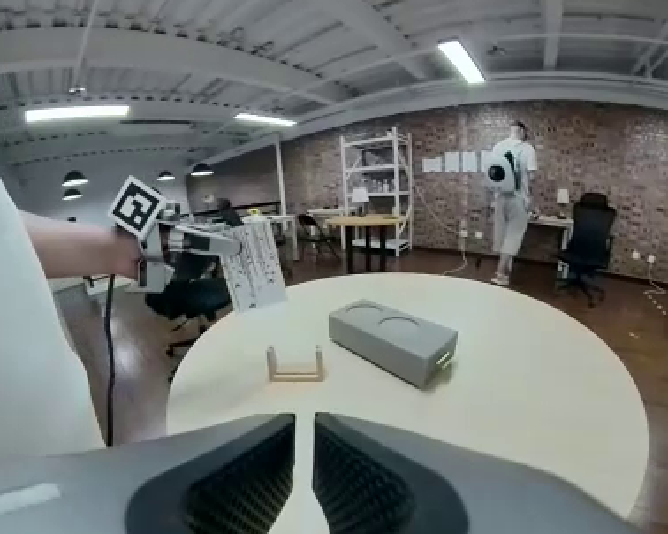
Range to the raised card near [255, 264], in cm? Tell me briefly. Relative to the camera, the raised card near [255, 264] sits at a depth of 38.5 cm.
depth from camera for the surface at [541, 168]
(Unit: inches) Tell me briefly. The z-distance from the camera to the surface at [541, 168] is 120.4 in.
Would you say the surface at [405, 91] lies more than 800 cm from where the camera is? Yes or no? no
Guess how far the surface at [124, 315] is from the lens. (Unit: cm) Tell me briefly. The surface at [124, 315] has a depth from the camera of 245.3 cm.
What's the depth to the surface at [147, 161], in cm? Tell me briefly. From where the picture was taken, the surface at [147, 161] is about 479.8 cm away.
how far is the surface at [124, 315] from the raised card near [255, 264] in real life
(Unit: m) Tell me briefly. The distance separating the raised card near [255, 264] and the surface at [124, 315] is roughly 3.093 m.
